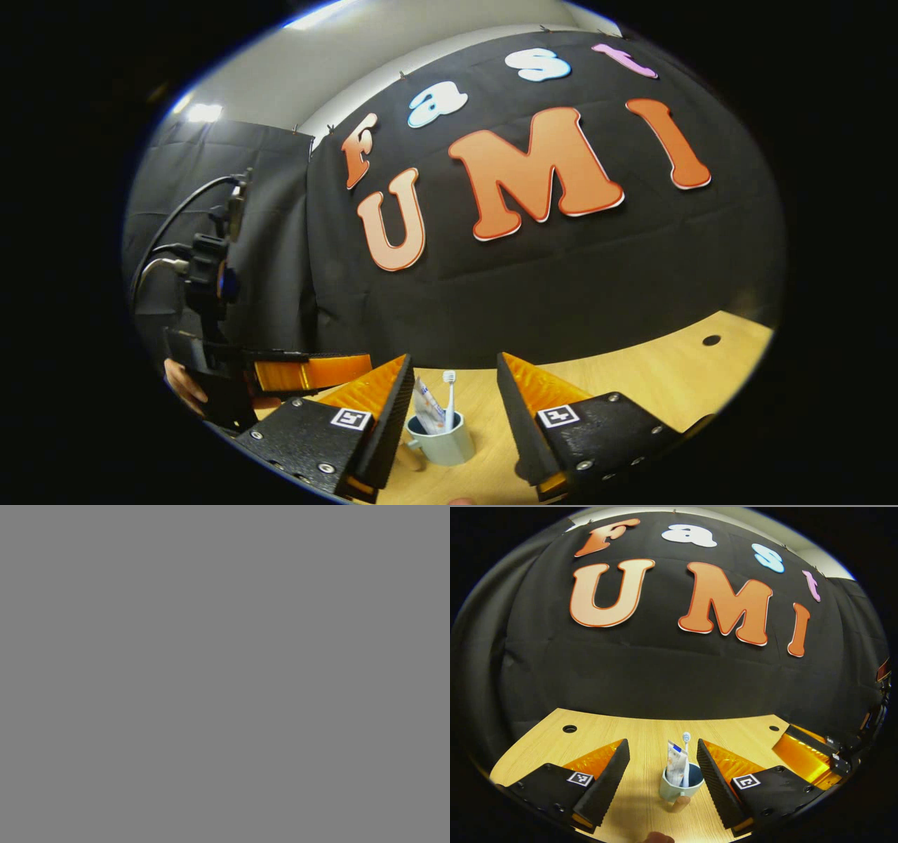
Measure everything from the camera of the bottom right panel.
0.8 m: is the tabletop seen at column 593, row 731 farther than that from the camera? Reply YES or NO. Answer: NO
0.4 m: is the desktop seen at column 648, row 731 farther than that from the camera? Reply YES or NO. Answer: YES
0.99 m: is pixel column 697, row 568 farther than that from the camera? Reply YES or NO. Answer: NO
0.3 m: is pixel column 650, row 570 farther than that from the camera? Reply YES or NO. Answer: YES
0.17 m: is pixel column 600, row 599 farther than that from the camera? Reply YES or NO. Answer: YES
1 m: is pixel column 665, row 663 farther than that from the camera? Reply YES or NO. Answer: NO
